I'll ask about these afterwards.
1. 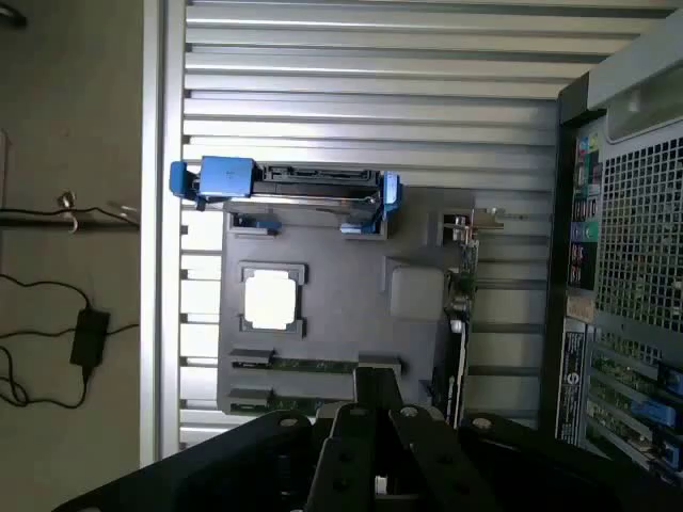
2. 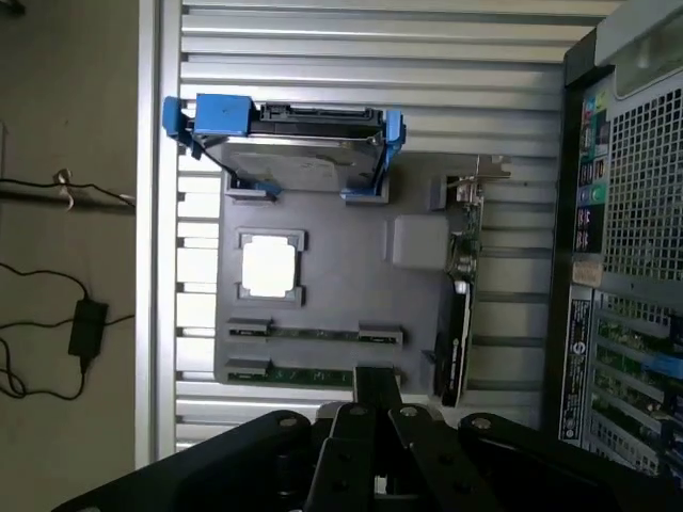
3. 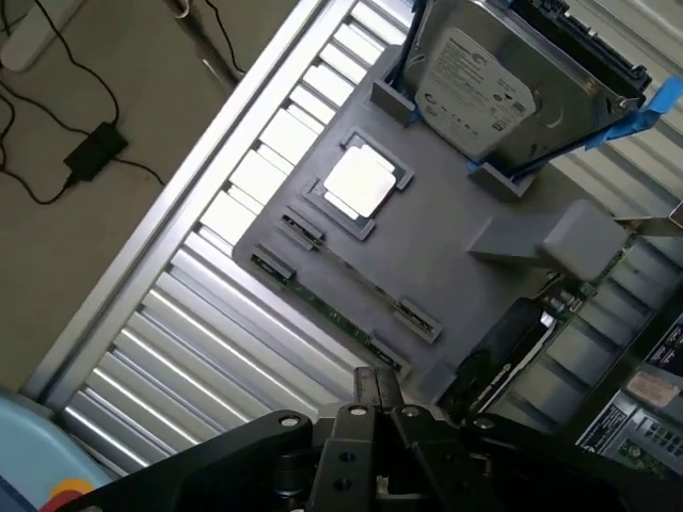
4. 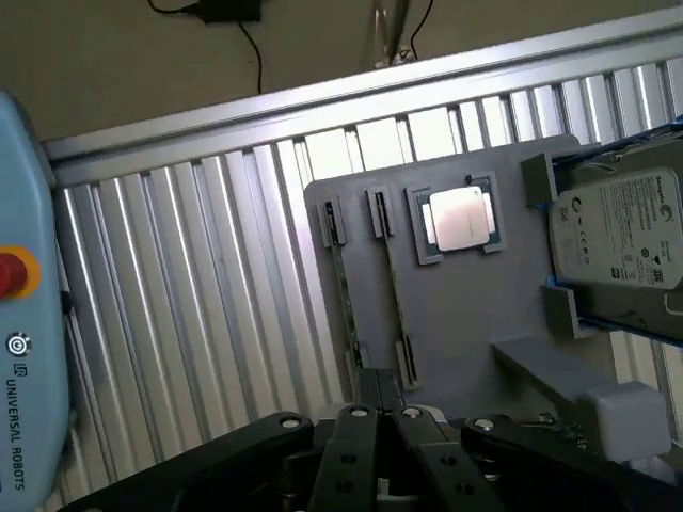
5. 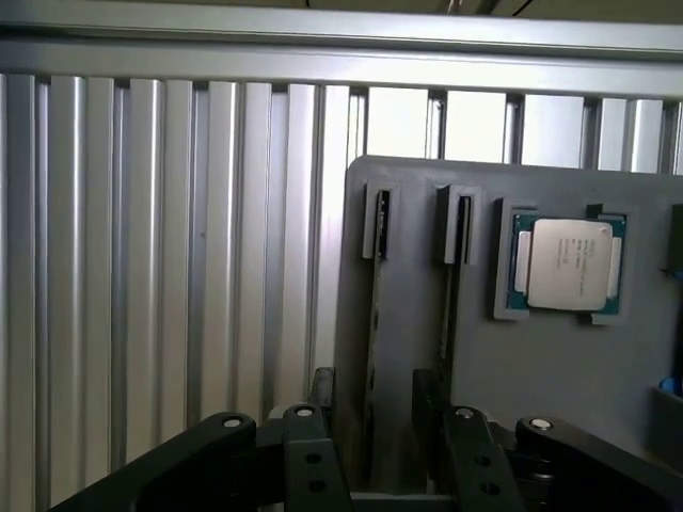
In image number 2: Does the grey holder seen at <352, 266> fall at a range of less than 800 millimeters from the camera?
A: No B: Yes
B
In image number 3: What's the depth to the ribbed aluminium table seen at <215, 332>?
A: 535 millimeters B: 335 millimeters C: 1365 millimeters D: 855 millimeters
B
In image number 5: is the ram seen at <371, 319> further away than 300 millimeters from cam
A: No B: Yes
A
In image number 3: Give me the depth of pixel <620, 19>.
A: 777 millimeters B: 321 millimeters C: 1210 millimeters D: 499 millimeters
B
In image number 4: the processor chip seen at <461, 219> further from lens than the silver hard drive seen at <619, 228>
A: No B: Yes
B
